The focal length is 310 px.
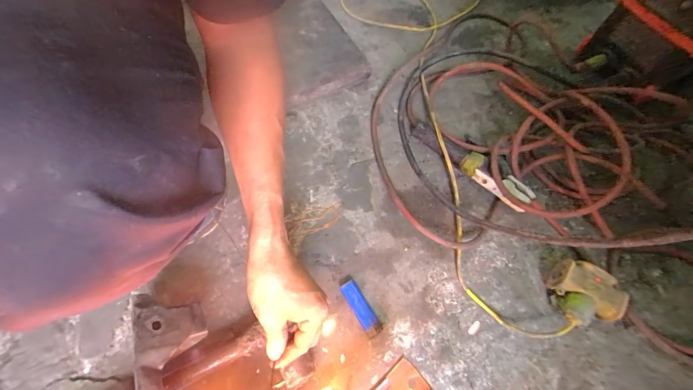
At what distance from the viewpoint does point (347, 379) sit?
0.407 m

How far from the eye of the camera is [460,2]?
2.535ft

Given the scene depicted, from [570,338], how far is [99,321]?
2.130ft

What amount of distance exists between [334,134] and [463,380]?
43.5 cm

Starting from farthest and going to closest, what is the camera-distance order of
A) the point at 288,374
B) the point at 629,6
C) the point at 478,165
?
the point at 629,6 → the point at 478,165 → the point at 288,374

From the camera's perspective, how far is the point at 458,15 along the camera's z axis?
2.432 ft

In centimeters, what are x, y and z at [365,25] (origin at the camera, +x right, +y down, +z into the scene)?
(4.4, -38.4, 70.7)

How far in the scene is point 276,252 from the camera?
321mm

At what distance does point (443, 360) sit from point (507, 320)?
0.112 m

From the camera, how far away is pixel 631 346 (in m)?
0.457

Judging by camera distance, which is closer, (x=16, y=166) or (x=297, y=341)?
(x=16, y=166)

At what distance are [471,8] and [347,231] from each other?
25.71 inches

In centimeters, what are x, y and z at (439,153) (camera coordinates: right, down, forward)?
(16.5, -7.4, 55.5)

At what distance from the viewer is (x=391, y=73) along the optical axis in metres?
0.650

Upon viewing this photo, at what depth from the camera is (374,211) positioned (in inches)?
20.29

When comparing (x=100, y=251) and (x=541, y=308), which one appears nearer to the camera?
(x=100, y=251)

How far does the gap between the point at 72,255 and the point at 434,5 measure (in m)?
0.867

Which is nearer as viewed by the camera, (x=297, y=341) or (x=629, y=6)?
(x=297, y=341)

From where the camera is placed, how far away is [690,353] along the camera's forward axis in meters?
0.453

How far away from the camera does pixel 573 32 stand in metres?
0.739

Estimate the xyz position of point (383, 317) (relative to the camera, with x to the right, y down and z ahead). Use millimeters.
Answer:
(53, 174, 444)

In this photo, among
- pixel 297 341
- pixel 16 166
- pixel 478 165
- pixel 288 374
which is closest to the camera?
pixel 16 166

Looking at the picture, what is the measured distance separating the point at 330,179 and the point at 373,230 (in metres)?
0.116
